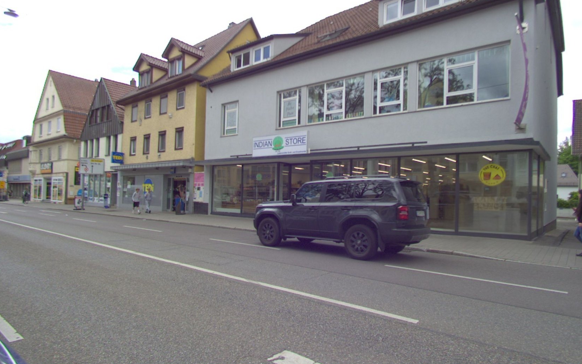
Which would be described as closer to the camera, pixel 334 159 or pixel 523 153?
pixel 523 153

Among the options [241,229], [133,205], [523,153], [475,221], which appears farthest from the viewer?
[133,205]

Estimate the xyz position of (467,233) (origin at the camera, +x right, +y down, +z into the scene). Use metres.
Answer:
(3.62, 1.03, 7.19)

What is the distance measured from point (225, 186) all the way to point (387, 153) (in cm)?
1221

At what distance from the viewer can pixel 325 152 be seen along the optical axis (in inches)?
636

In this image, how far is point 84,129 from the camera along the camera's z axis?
3466 cm

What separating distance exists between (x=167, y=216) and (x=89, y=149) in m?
17.6

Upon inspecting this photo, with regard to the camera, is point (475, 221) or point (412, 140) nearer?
point (475, 221)

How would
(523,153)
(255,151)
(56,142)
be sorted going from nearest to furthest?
1. (523,153)
2. (255,151)
3. (56,142)

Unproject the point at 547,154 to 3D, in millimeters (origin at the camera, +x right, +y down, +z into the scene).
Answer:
(9151, -960, 12590)

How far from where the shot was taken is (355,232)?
8.04m

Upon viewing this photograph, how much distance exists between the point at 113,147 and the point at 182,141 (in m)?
10.8

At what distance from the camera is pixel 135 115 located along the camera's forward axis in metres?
28.6

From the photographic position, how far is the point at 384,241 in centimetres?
760

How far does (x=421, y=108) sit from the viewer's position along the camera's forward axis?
1363 cm

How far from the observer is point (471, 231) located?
286 inches

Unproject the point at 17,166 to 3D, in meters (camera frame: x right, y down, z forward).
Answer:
(-48.42, -2.64, 61.88)

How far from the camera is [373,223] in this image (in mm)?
7771

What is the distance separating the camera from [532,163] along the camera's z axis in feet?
37.0

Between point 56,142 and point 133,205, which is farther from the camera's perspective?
point 56,142

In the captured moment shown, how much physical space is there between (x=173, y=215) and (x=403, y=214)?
18296 millimetres

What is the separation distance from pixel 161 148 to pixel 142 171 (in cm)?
268

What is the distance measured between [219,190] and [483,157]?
579 inches
